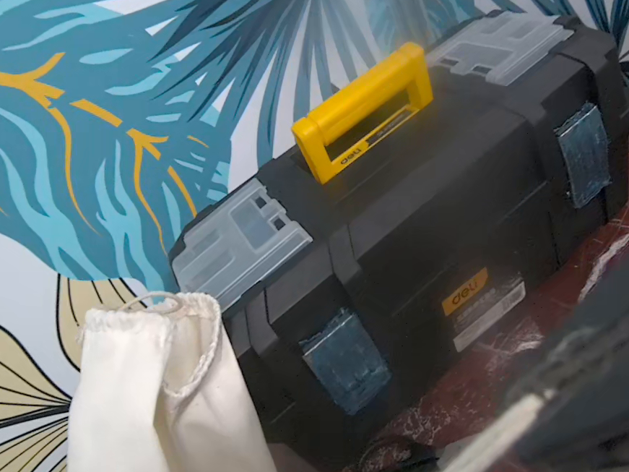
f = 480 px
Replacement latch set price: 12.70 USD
Which is at less depth: pixel (458, 79) or the toolbox @ (408, 259)? Return JSON.

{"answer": "toolbox @ (408, 259)"}

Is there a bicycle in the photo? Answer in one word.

No

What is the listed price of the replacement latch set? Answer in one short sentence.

The listed price is 12.70 USD.

Can you tell if pixel (476, 241) is closer to the camera than pixel (61, 149)? Return JSON.

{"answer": true}

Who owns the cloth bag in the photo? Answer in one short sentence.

The photo can't tell us who owns the bag.

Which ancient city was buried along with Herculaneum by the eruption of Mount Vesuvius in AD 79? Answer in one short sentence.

The city was Pompeii.

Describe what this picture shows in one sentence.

A black toolbox with a yellow handle sits on a dark red surface next to a cream cloth bag, in front of a backdrop with a leafy pattern.

